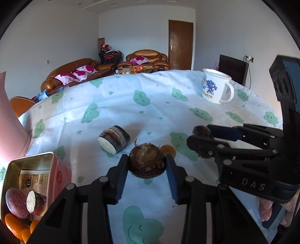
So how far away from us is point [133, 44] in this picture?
325.5 cm
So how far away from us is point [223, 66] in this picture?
132.7 cm
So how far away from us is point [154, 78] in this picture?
34.6 cm
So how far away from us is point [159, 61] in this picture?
301.2 cm
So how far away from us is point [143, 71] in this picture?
190.2 cm
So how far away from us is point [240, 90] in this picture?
32.4 cm
